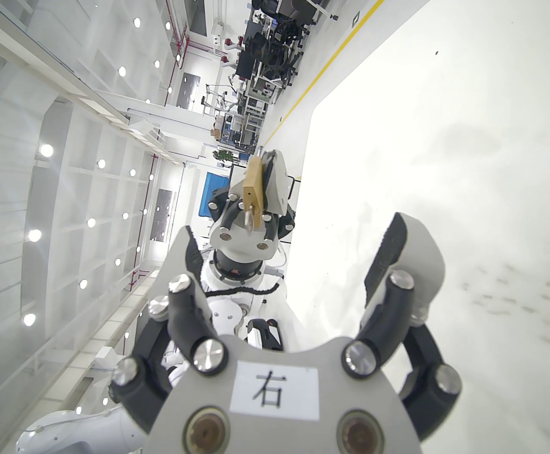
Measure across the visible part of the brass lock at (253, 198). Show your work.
Real span: about 5.5 cm
Edges: (253, 157), (253, 229)
Span in the image = 229 - 157 = 72 px
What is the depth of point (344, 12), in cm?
223.1
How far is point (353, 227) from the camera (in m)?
0.354
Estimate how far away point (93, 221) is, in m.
3.833
